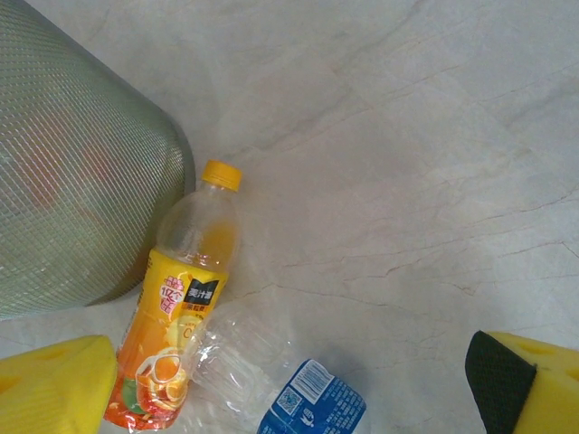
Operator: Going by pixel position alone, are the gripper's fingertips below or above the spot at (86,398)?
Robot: above
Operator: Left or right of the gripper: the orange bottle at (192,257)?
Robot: left
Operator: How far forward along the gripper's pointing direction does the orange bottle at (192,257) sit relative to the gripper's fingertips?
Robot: 5.9 in
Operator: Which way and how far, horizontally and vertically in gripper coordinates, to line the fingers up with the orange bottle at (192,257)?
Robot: left 2.7 in, down 2.6 in
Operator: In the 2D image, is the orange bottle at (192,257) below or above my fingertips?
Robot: above
